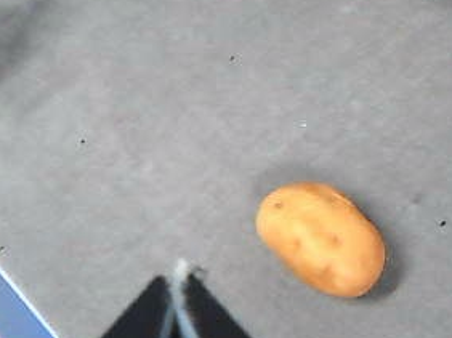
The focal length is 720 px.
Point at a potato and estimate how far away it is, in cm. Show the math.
Location: (310, 223)
Endpoints: (276, 190), (371, 286)
Size in the image = sqrt((371 - 276)^2 + (286 - 190)^2) = 135 px
True size ≈ 8.7 cm
Depth = focal length * true size / size in the image = 720 * 8.7 / 135 = 46.4 cm
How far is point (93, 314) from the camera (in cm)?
51.9
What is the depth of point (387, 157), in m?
0.545
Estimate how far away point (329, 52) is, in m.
0.598
